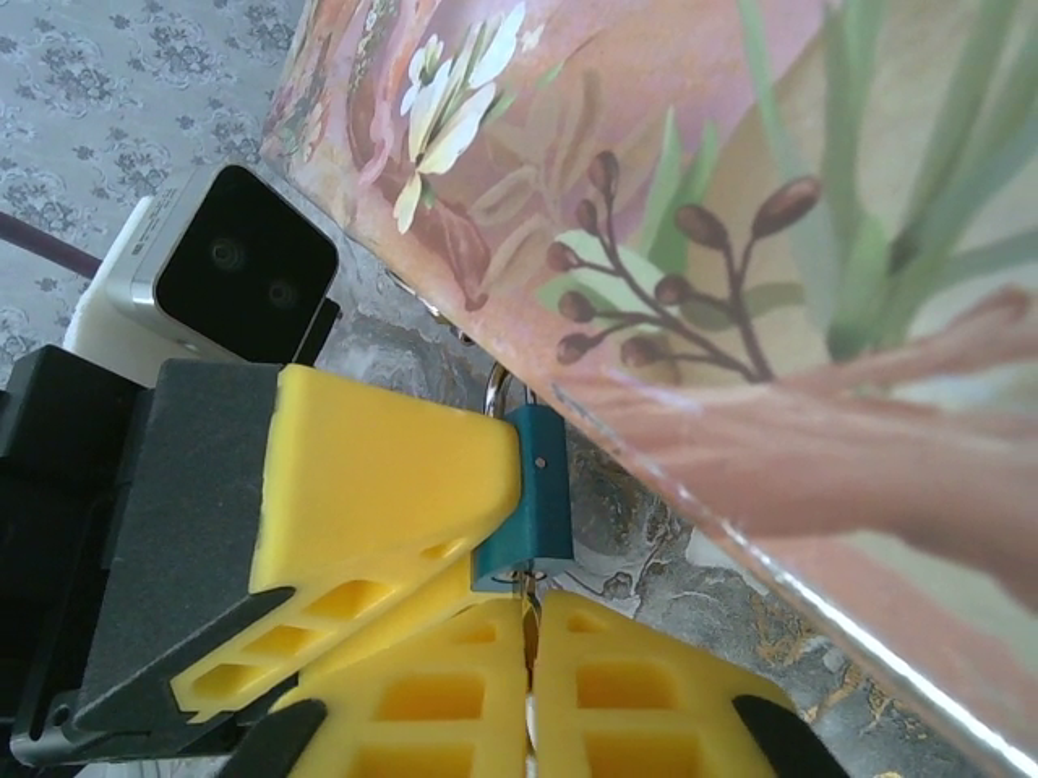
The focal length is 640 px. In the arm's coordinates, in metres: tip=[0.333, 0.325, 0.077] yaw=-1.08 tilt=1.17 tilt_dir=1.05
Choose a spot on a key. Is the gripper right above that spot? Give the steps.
Key: at (524, 587)
Going straight down, the gripper lands at: (742, 640)
Error right in the picture ≈ 0.003 m
Error up in the picture ≈ 0.005 m
Picture right, in the arm's axes = (cos(yaw), sin(yaw)) = (cos(-1.08), sin(-1.08)) = (0.471, -0.882)
Picture up, in the arm's axes = (-sin(yaw), cos(yaw)) = (0.882, 0.471)
Move = error right × picture right + error up × picture up = 0.003 × (0.471, -0.882) + 0.005 × (0.882, 0.471) = (0.006, 0.000) m
Target = tip + move = (0.333, 0.325) + (0.006, 0.000) = (0.339, 0.325) m
Distance to move = √(0.006² + 0.000²) = 0.006 m
Lined up (within 0.02 m)? 0.006 < 0.02, so yes
